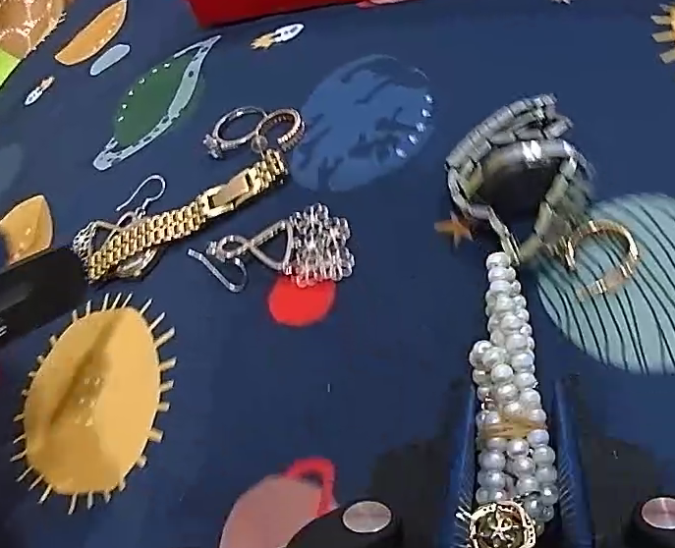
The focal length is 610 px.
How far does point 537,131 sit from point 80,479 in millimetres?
164

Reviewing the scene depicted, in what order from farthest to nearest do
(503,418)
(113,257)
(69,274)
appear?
(113,257)
(69,274)
(503,418)

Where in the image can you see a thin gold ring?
[605, 253]

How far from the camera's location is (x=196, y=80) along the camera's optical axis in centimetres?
23.7

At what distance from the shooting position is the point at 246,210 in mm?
190

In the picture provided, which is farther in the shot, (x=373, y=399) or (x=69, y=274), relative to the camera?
(x=69, y=274)

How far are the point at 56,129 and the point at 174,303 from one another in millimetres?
154

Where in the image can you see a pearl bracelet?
[507, 365]

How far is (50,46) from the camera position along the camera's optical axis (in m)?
0.351

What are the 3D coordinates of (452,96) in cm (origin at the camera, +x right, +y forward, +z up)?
(3.4, 18.1, 5.5)

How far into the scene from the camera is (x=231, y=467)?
0.146 meters

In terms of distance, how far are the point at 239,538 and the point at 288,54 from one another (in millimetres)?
169

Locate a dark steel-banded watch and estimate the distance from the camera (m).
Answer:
(523, 179), 0.135 m

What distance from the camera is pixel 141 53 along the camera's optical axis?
0.918 feet

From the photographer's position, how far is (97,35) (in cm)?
32.1

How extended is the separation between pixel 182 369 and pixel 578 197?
0.377ft

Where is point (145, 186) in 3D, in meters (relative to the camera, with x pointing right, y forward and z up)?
(-0.073, 0.217, 0.031)

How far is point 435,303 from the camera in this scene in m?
0.147

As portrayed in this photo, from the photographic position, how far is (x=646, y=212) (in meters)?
0.135

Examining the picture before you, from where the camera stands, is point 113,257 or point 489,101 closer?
point 489,101
